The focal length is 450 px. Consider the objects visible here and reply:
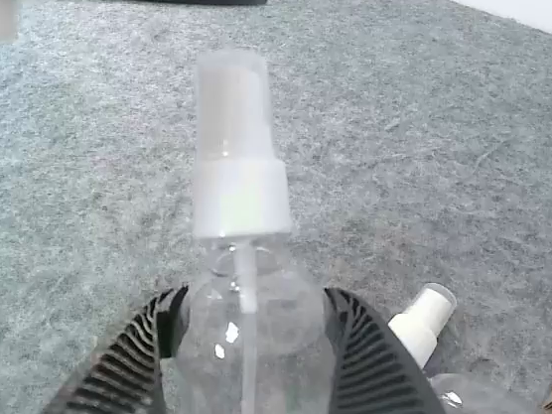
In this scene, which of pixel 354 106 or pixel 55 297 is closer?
pixel 55 297

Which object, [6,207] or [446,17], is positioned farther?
[446,17]

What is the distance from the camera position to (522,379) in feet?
0.629

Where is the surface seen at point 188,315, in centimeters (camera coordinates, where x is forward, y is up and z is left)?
(12.4, -3.0, 2.4)

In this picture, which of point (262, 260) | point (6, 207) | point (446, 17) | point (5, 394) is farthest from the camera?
point (446, 17)

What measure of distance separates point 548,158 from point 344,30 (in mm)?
167

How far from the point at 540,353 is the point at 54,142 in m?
0.288

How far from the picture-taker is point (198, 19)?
0.351 meters

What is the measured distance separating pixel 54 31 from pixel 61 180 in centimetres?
16.1

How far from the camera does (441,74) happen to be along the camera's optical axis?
0.304 meters

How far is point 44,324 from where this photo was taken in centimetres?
21.3

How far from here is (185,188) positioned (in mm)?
254

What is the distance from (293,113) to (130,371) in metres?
0.217

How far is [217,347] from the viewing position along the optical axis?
0.124m

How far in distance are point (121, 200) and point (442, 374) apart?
18.5cm

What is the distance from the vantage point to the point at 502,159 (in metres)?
0.261

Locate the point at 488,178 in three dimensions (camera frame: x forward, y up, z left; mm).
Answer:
(254, 16, -120)

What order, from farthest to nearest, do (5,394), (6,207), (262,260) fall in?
(6,207) > (5,394) > (262,260)

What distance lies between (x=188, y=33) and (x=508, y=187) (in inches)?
9.72

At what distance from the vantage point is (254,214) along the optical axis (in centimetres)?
12.7

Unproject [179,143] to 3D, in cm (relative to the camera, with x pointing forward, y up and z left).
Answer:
(27.5, 3.9, 6.0)

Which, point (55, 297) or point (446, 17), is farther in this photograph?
point (446, 17)

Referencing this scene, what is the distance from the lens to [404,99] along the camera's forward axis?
291 millimetres
